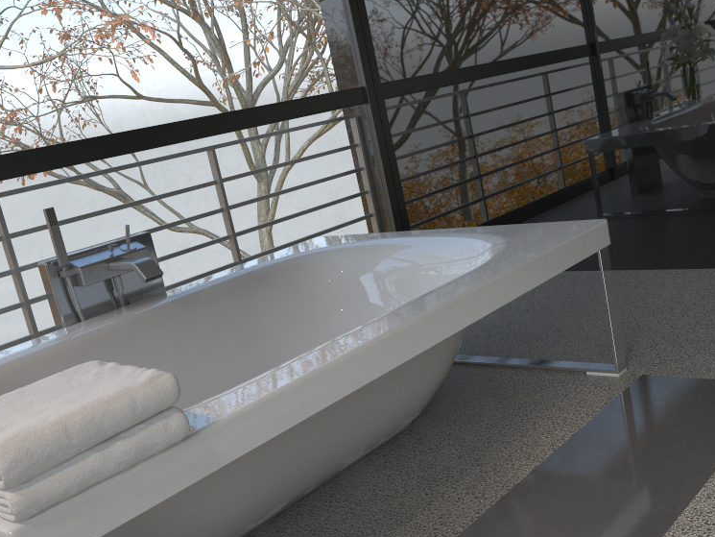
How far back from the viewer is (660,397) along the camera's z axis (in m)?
2.46

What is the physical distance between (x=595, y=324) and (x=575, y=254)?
2.80 ft

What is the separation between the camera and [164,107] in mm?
5338

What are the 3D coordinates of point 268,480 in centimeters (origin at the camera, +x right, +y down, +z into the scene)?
(-21, 50, 202)

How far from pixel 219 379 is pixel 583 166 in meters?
2.05

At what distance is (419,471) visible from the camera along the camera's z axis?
2340 mm

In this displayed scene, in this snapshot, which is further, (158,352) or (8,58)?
(8,58)

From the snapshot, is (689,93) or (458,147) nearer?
(689,93)

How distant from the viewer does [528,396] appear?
2.69m

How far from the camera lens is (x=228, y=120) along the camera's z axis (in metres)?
3.98

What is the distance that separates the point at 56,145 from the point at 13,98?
1.58 meters

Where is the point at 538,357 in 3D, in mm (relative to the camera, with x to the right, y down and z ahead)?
(651, 321, 3025)

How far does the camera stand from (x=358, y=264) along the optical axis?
313 centimetres

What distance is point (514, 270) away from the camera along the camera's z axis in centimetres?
226

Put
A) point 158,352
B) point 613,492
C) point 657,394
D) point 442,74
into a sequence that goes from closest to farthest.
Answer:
1. point 613,492
2. point 657,394
3. point 158,352
4. point 442,74

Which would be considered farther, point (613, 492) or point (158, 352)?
point (158, 352)

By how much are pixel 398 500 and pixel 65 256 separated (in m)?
1.36

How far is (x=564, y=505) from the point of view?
6.51ft

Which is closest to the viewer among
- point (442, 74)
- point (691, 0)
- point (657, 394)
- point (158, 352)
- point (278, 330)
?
point (657, 394)

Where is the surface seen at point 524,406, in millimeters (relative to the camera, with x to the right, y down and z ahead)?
(519, 429, 2618)

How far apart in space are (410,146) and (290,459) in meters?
2.83

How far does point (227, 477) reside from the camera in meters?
1.90

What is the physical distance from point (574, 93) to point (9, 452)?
318 cm
